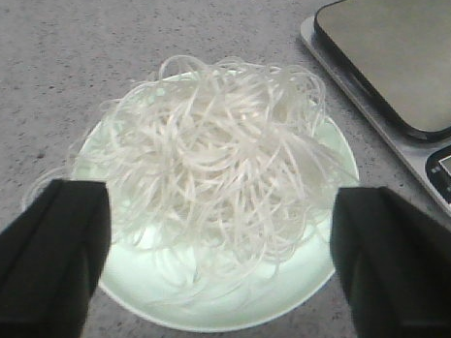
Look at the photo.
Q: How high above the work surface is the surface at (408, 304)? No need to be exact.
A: approximately 8 inches
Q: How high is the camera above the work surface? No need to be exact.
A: approximately 11 inches
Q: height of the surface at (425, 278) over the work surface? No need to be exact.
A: approximately 8 inches
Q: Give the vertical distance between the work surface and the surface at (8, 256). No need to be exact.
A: approximately 8 inches
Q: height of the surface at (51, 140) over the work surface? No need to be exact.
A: approximately 0 inches
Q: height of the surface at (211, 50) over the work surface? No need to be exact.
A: approximately 0 inches
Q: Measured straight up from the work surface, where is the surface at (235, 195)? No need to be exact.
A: approximately 2 inches
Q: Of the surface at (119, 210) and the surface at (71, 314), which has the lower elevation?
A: the surface at (119, 210)
